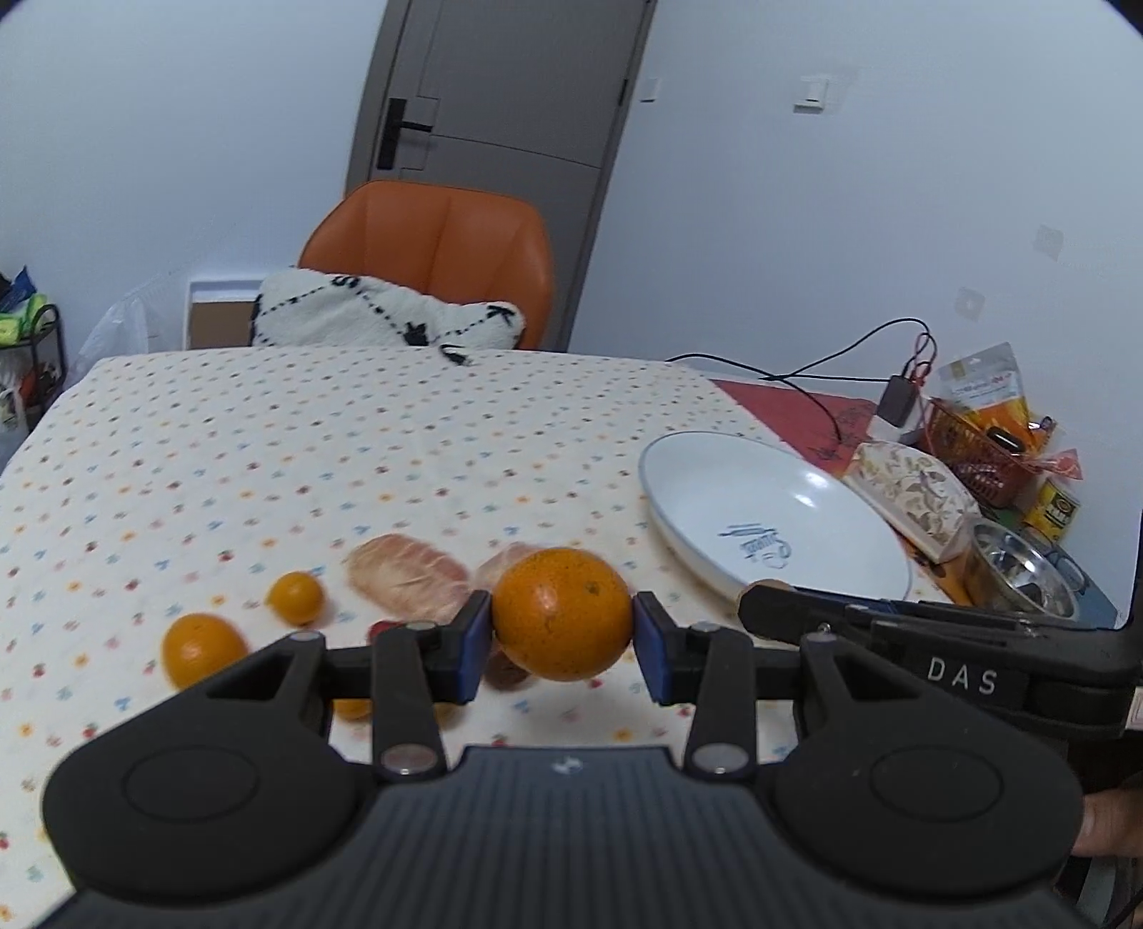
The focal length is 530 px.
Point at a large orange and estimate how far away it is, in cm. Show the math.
Position in the image: (561, 604)
Endpoints: (561, 548), (561, 680)
Apparent size = 680 - 548 = 132 px
Physical size ≈ 3.6 cm
Distance = focal length * physical size / apparent size = 530 * 3.6 / 132 = 14.5 cm
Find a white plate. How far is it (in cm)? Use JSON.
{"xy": [744, 511], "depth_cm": 37.9}
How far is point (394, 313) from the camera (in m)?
0.81
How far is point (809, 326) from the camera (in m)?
1.02
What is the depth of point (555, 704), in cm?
21.5
